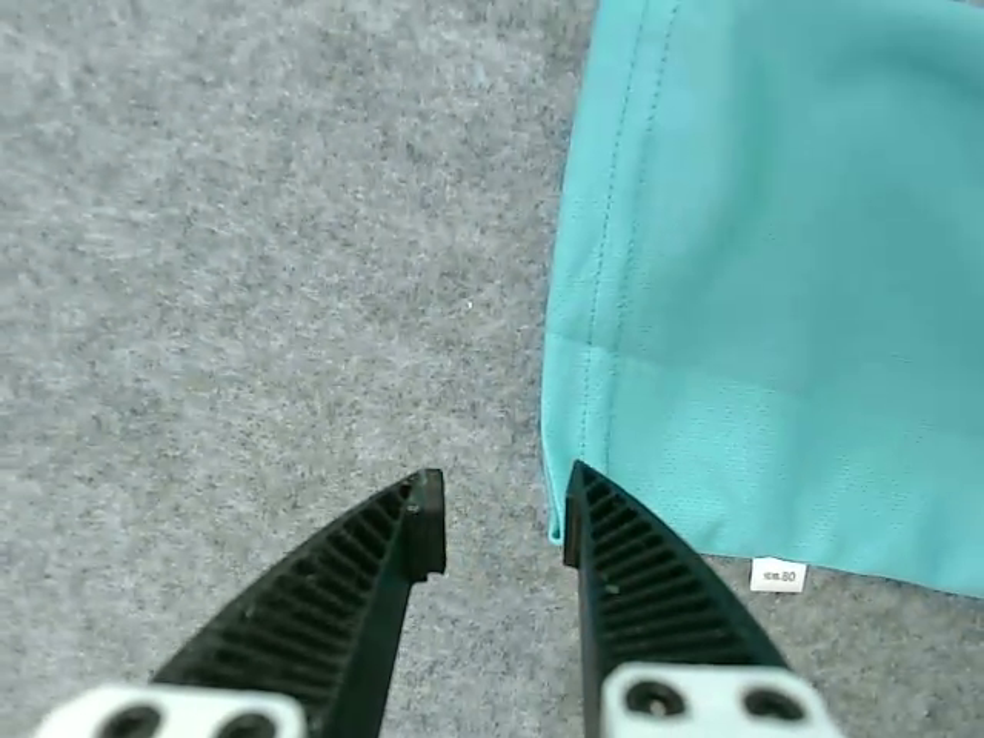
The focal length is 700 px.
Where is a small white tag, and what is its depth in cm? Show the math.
Position in the image: (780, 577)
Opposite edges: (750, 574), (805, 577)
Size in the image = √((805 - 750)² + (577 - 574)²) = 55 px
Physical size ≈ 1.6 cm
Depth = focal length × physical size / size in the image = 700 × 1.6 / 55 = 20.4 cm
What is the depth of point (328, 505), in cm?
20.1
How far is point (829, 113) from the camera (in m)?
0.165
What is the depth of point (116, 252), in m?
0.184
